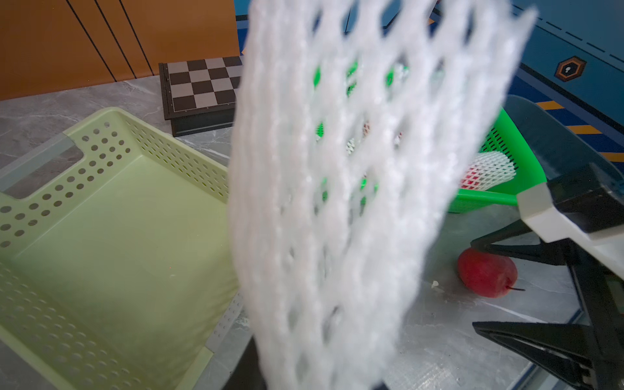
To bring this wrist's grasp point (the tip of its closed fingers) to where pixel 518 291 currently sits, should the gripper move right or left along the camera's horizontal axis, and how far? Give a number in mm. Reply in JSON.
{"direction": "right", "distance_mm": 312}

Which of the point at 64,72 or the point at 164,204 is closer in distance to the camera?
the point at 164,204

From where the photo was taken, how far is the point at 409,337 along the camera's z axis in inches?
10.74

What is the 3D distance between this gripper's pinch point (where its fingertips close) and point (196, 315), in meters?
0.22

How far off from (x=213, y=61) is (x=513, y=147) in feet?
1.83

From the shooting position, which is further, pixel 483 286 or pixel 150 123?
pixel 150 123

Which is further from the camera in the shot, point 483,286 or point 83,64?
point 83,64

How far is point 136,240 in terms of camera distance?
0.946 ft

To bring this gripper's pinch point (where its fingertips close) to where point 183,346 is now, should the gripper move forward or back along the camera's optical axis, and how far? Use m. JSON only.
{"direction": "forward", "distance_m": 0.142}

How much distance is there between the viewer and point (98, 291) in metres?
0.25

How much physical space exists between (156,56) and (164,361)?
0.53 meters

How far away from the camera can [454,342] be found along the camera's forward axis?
0.28 m

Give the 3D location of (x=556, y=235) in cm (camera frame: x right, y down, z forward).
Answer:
(18.0, 3.0, 15.6)

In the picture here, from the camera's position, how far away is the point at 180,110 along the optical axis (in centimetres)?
37.3

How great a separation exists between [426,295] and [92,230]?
0.46 meters

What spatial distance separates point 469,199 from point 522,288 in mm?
178

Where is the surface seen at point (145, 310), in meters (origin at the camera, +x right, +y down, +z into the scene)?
(-0.183, 0.128, 0.250)

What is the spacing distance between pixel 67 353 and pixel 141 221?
150 mm

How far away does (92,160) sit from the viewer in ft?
0.98

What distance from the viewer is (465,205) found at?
1.102ft

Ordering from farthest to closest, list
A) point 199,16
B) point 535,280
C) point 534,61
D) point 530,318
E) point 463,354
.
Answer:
point 534,61 → point 199,16 → point 535,280 → point 530,318 → point 463,354

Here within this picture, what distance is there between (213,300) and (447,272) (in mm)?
326

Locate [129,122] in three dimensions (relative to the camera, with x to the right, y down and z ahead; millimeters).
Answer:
(-248, -91, 307)

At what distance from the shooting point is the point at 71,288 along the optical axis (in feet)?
0.83

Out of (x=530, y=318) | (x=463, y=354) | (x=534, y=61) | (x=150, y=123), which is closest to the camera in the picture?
(x=463, y=354)

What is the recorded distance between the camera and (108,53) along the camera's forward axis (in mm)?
427

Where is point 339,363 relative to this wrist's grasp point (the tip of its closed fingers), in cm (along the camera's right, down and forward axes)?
(0.8, -1.0, -4.1)
